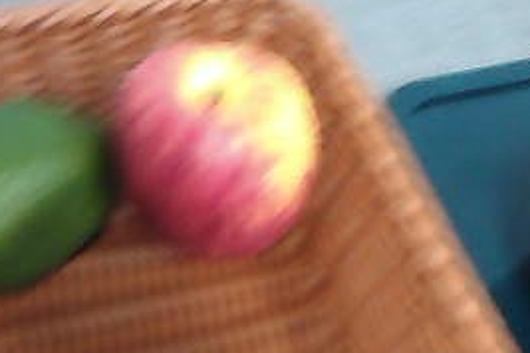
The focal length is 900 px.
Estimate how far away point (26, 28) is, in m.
0.334
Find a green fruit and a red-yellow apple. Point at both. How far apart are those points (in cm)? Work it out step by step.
Green fruit: pixel (0, 203), depth ~ 29.4 cm
Red-yellow apple: pixel (215, 117), depth ~ 29.9 cm
Difference across the image ~ 7.5 cm
Depth difference = 29.9 - 29.4 = 0.5 cm
Total distance = sqrt(difference across the image**2 + depth difference**2) = sqrt(7.5**2 + 0.5**2) = 7.5 cm
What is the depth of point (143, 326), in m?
0.335
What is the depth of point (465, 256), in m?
0.382
